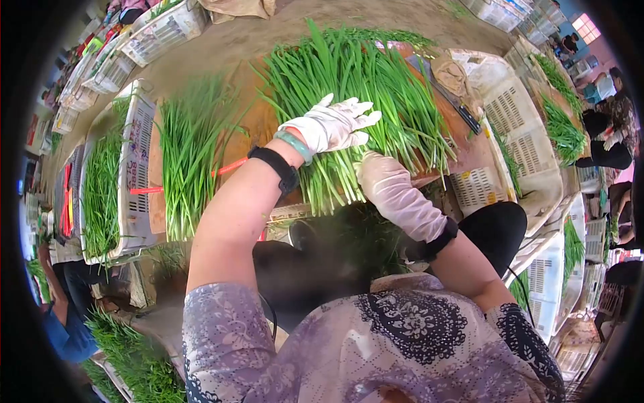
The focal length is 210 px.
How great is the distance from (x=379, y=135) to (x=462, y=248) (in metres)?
0.250

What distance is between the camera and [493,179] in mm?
516

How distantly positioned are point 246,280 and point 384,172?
0.233 meters

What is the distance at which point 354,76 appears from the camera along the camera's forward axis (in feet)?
1.255

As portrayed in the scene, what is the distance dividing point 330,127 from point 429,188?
0.618 m

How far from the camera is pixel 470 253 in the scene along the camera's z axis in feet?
0.761

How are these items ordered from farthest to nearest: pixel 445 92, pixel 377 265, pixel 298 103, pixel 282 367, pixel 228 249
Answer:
pixel 377 265
pixel 445 92
pixel 298 103
pixel 228 249
pixel 282 367

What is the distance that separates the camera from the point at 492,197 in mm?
547

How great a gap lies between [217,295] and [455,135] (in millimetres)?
531

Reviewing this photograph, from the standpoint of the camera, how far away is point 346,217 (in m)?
0.707

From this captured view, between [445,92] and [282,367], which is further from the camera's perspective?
[445,92]

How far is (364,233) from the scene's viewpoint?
70.0 cm

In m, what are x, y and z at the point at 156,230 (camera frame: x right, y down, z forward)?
(-0.421, 0.067, 0.347)

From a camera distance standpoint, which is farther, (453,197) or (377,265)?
(453,197)

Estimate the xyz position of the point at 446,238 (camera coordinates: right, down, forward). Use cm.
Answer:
(14.7, 4.8, 24.3)

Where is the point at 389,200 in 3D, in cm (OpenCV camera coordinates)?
(7.3, -0.1, 27.4)

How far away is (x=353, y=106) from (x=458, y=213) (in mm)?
707

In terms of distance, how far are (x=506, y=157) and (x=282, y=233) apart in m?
1.089

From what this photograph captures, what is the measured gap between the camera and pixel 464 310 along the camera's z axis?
17.0 centimetres

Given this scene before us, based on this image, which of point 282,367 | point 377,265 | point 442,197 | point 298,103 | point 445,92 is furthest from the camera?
point 442,197

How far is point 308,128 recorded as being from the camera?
269 millimetres

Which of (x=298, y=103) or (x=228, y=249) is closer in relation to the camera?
(x=228, y=249)

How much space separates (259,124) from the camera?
15.04 inches
